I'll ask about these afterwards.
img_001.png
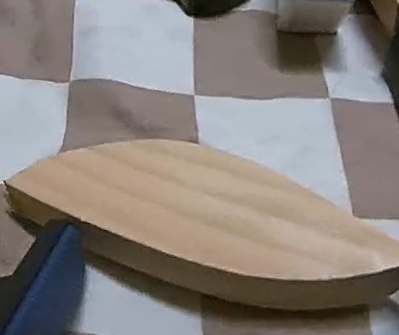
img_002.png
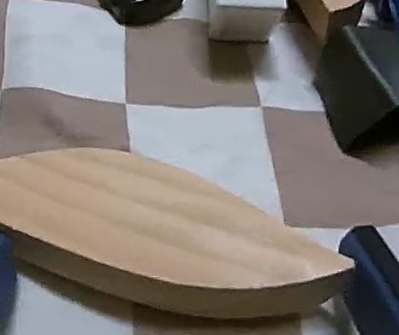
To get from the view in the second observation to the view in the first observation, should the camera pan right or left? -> Left
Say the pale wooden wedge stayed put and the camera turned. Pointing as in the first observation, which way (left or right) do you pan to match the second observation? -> Right
